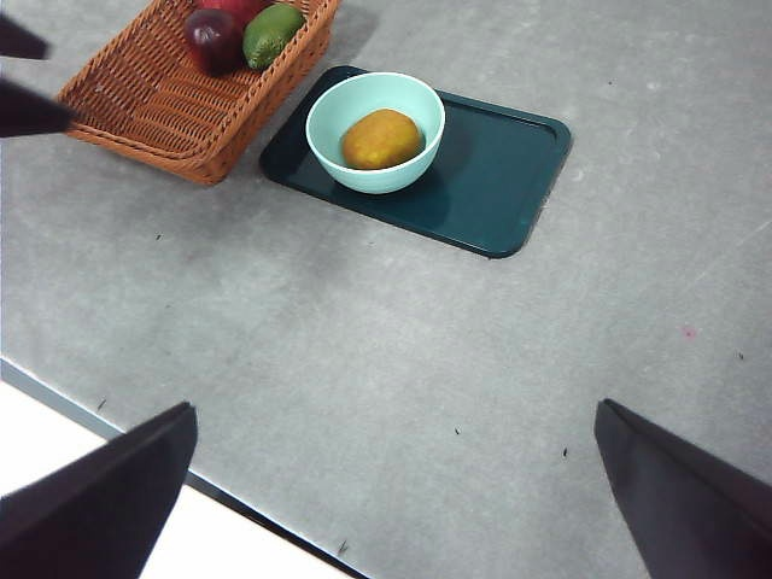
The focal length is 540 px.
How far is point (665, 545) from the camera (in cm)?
9.7
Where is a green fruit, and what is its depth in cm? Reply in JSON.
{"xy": [274, 31], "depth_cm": 54.6}
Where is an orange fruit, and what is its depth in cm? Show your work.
Location: (382, 138)
Edges: (343, 155), (416, 126)
Apparent size = √((416 - 343)² + (155 - 126)²) = 79 px
Actual size ≈ 6.9 cm
Depth = focal length · actual size / apparent size = 540 · 6.9 / 79 = 47.2 cm
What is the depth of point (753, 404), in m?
0.377
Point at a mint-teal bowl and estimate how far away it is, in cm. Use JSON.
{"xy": [332, 101], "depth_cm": 49.2}
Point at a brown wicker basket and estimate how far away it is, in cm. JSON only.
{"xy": [158, 101], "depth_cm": 58.1}
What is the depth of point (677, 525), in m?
0.093
